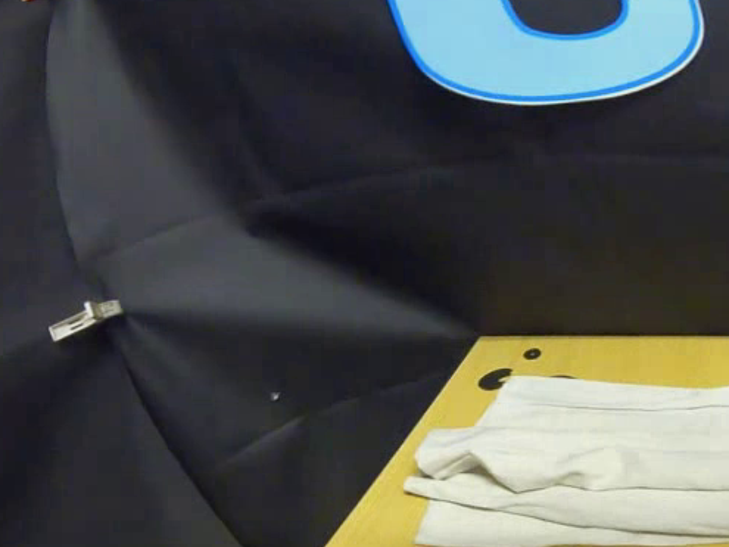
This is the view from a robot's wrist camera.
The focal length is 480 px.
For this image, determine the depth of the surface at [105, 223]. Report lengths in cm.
56.3

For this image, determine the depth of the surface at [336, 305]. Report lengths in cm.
63.1

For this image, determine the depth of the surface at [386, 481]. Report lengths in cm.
38.7

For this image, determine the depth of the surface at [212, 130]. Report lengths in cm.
57.3

